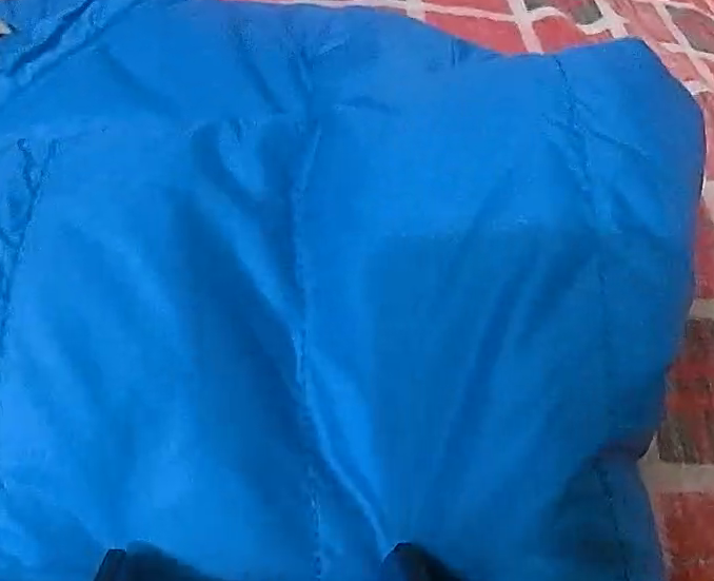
Is the jacket at (158, 314) nearer than 9 centimetres to the camera or not?

No.

From this vantage point, how far off is the point at (301, 197)?

14.1 centimetres.

Which has the larger distance to the camera, the point at (79, 557) or the point at (537, 159)?

The point at (537, 159).

What depth does the camera see the point at (110, 429) at?

10.8 centimetres.

How far from the camera would you say the point at (339, 304) is?

12.6 centimetres.

Compute the depth of the point at (465, 314) in camera coordinates.

11.8 centimetres.

